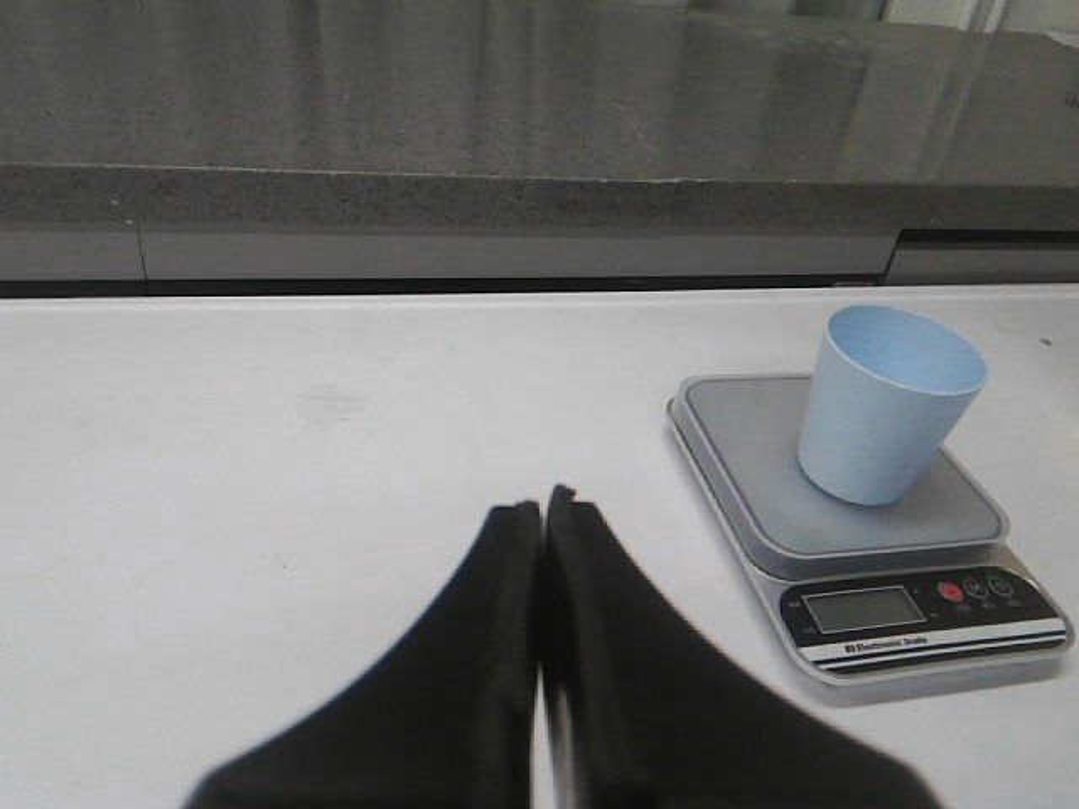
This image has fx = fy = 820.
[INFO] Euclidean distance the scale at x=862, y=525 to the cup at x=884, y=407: 0.07 m
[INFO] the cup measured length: 0.10 m
